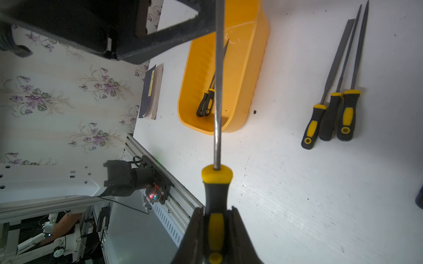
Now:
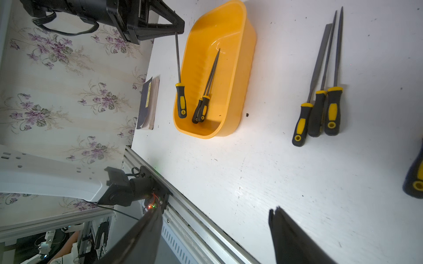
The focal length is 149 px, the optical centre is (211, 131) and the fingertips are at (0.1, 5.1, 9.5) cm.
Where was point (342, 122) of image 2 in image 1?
[356, 127]
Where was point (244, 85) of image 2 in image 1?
[253, 81]
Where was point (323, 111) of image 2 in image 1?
[337, 115]
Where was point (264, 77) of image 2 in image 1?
[275, 73]
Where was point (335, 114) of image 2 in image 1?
[350, 119]
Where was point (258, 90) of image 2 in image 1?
[268, 87]
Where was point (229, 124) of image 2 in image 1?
[235, 120]
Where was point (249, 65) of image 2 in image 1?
[260, 59]
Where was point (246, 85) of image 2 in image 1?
[255, 80]
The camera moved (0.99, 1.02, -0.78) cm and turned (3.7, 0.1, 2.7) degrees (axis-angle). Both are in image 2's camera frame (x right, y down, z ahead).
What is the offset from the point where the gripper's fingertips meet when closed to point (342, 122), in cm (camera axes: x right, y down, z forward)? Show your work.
In image 1: (356, 127)
Lens distortion: small
Corrected for the turn = (356, 127) rotated by (-3.7, -0.1, -2.7) degrees = (355, 130)
Parallax in x = 355 - 342 = 13 px
Pixels from centre = 355 - 211 = 144 px
Depth = (focal length * move right - pixels from centre * move ahead) / parallax = (149 * 0.99 - 144 * (-0.78)) / 13 = (147.51 - (-112.32)) / 13 = 259.83 / 13 = 20.0 cm
Right of the camera = (x - centre x) * depth / focal length = (342 - 211) * 20.0 / 149 = 17.6 cm
Down from the camera = (y - centre y) * depth / focal length = (122 - 131) * 20.0 / 149 = -1.2 cm
Offset = (right, down, depth) - fingertips = (17.6, -1.2, 20.0) - (0.1, 5.1, 9.5) = (17.5, -6.3, 10.5) cm
If I closed now, would that point be between the fingertips? no
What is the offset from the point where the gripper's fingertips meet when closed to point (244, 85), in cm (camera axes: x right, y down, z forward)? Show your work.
In image 1: (253, 81)
Lens distortion: small
Corrected for the turn = (253, 81) rotated by (-3.7, -0.1, -2.7) degrees = (250, 90)
Parallax in x = 250 - 244 = 6 px, too small to triangulate
Depth ~ 28.3 cm
Right of the camera ~ 6.3 cm
Down from the camera ~ -8.1 cm
Offset = (right, down, depth) - fingertips = (6.3, -8.1, 28.3) - (0.1, 5.1, 9.5) = (6.2, -13.2, 18.8) cm
If I closed now, would that point be between the fingertips? no
